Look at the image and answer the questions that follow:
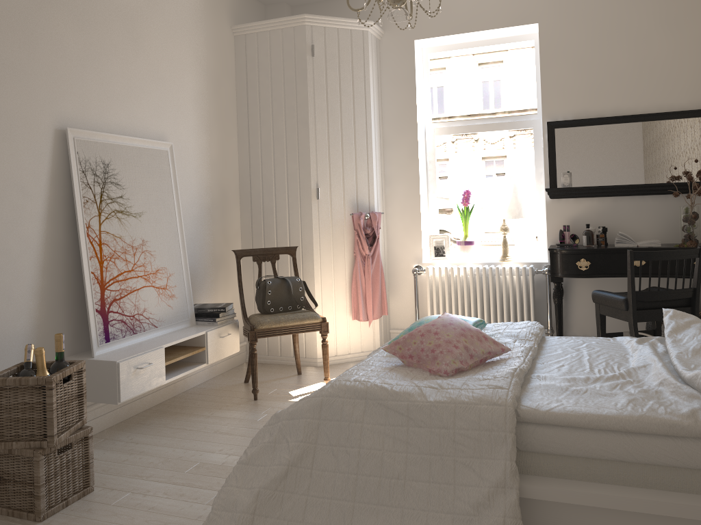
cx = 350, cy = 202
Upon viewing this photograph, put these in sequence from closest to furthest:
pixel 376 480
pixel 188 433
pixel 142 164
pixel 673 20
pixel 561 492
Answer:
1. pixel 561 492
2. pixel 376 480
3. pixel 188 433
4. pixel 142 164
5. pixel 673 20

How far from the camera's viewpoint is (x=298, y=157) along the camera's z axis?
448 centimetres

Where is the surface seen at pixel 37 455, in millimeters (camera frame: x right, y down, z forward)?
(-1178, 956, 2272)

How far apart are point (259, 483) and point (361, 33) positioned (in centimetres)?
348

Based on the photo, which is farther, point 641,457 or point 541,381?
point 541,381

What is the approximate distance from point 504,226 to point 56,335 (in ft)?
10.6

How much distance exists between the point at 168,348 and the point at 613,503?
263 centimetres

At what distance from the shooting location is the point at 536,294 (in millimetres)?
4499

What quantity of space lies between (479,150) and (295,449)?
3.34 meters

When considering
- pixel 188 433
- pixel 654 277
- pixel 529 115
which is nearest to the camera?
pixel 188 433

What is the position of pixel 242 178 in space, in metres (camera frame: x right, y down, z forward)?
(-0.83, -0.18, 4.65)

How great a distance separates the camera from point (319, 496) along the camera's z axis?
6.54 feet

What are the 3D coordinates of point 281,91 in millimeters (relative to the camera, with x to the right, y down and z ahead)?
(-521, -830, 4532)

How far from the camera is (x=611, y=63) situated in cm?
432

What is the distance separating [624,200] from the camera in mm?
4290

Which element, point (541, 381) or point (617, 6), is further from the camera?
point (617, 6)

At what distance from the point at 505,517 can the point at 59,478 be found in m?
1.72

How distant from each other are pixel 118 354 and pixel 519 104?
136 inches

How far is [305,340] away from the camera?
446 cm

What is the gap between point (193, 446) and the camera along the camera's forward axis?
117 inches

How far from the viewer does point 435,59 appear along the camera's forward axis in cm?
506

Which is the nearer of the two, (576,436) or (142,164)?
(576,436)

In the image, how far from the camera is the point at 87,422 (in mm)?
3139
